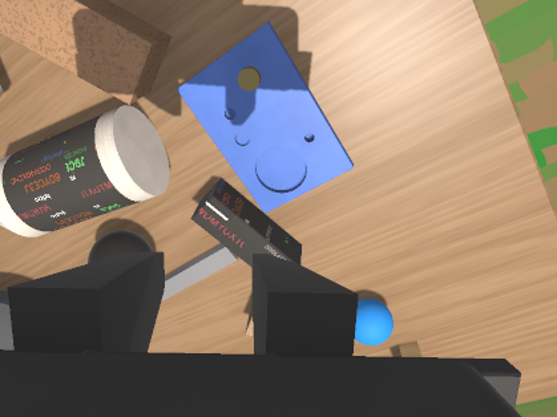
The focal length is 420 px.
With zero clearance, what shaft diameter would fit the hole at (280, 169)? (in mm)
40
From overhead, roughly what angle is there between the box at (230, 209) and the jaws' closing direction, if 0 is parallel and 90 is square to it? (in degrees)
39
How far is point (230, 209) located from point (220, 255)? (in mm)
65
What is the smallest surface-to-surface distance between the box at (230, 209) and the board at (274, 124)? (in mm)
4
